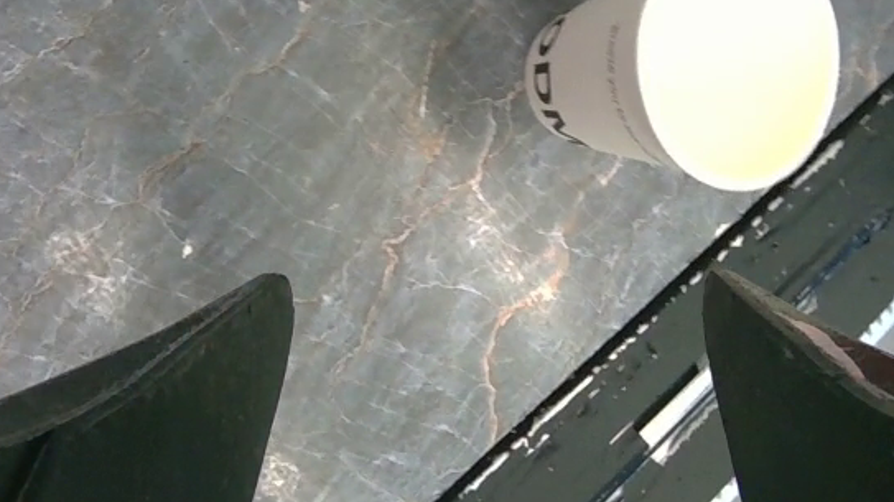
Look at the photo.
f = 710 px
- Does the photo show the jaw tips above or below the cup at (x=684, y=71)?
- below
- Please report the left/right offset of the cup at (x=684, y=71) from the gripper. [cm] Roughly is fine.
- 6 centimetres to the right
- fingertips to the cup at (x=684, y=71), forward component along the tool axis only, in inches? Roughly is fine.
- 4 inches
